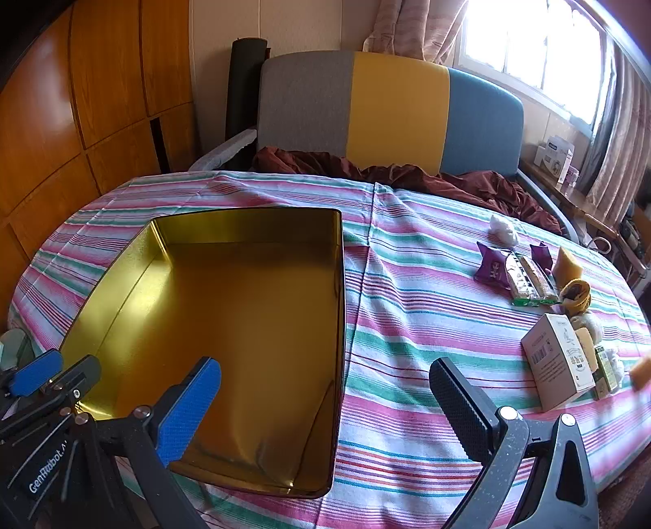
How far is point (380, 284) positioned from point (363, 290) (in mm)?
21

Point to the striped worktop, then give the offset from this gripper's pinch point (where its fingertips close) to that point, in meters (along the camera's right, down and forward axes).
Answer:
(407, 326), offset (0.083, 0.005, 0.110)

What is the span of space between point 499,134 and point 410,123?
392 millimetres

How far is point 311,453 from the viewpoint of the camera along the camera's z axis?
0.159 m

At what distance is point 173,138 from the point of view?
0.930 meters

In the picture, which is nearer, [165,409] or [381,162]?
[165,409]

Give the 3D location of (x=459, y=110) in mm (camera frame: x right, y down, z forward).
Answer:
(526, -672, 688)

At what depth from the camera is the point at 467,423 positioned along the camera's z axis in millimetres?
67

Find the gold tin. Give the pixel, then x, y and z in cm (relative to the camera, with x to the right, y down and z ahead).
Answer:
(252, 326), at (-6.9, 4.0, 23.8)

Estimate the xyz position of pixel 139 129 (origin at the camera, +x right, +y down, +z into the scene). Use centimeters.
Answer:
(-79.8, -67.4, 70.8)

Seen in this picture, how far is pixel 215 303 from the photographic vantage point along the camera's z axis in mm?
256

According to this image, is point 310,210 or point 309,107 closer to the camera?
point 310,210

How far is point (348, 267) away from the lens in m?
0.289

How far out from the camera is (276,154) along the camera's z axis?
0.548 m

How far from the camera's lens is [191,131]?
105.4 cm

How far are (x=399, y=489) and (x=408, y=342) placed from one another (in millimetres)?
131

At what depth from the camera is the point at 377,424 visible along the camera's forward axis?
0.171m

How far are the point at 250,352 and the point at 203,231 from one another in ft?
0.639

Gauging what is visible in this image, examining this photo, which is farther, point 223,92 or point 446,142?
point 223,92
